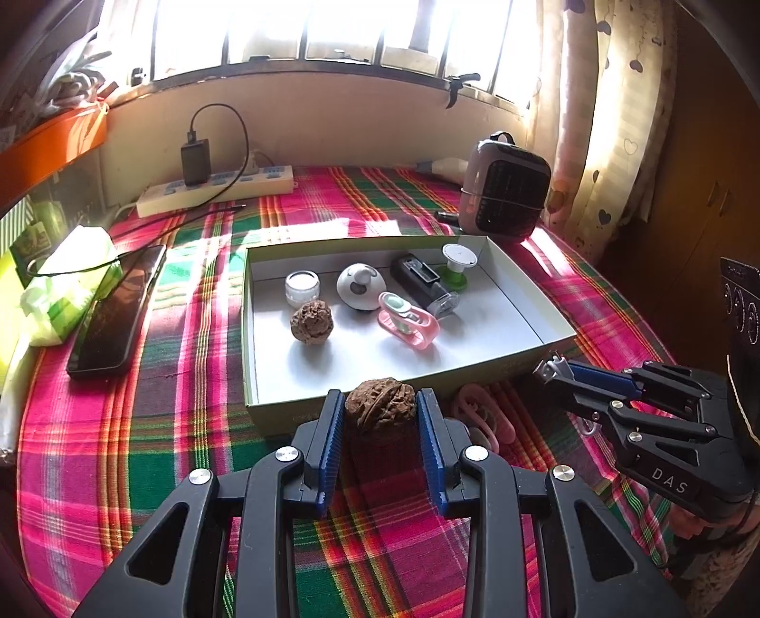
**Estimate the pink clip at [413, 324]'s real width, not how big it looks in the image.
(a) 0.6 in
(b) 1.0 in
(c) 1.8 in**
(b) 1.0 in

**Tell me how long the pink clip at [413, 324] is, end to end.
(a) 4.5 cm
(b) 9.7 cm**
(a) 4.5 cm

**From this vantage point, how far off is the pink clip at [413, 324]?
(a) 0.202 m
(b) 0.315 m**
(a) 0.202 m

